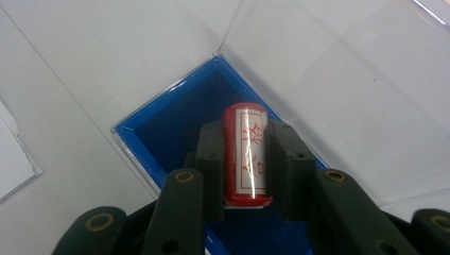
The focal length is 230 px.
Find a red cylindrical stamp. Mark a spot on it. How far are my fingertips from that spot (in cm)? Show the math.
Where the fingertips would meet: pixel (242, 140), depth ≈ 11.2 cm
Red cylindrical stamp: pixel (245, 133), depth ≈ 8.8 cm
Forward = object depth - fingertip depth = 8.8 - 11.2 = -2.4 cm
Right of the fingertips ≈ -0.1 cm
Down from the fingertips ≈ -0.4 cm
Distance = sqrt(forward^2 + right^2 + down^2) = sqrt((-2.4)^2 + (-0.1)^2 + (-0.4)^2) = 2.4 cm
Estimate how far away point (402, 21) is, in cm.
20.0
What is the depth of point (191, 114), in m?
0.14
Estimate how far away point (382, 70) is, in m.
0.18
